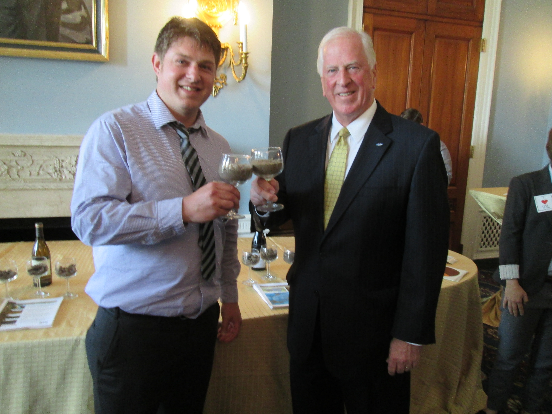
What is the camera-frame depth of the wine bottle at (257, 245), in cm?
221.5
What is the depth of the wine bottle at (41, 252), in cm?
193.1
